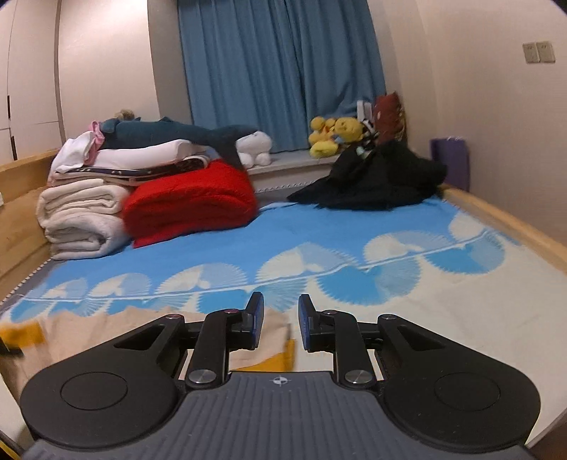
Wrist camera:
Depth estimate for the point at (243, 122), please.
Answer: 2005 mm.
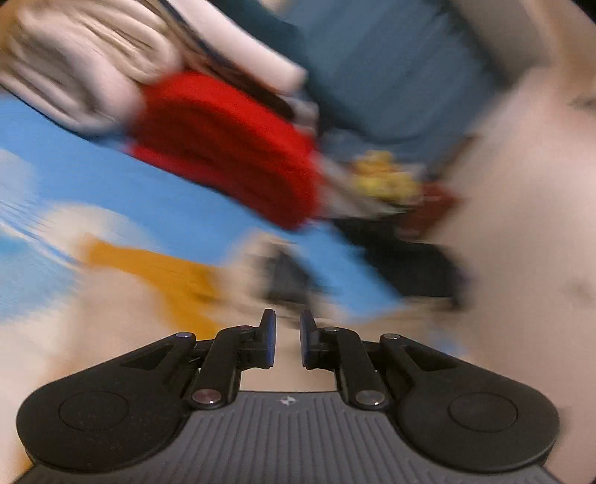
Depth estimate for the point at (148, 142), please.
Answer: 589 mm.
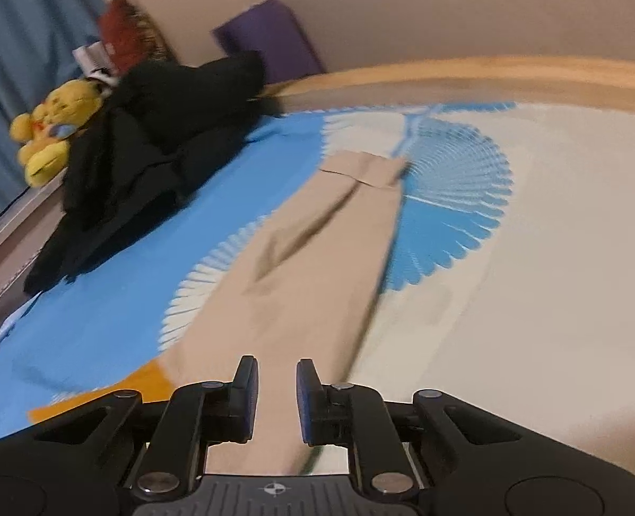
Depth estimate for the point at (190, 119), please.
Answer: 676 mm.
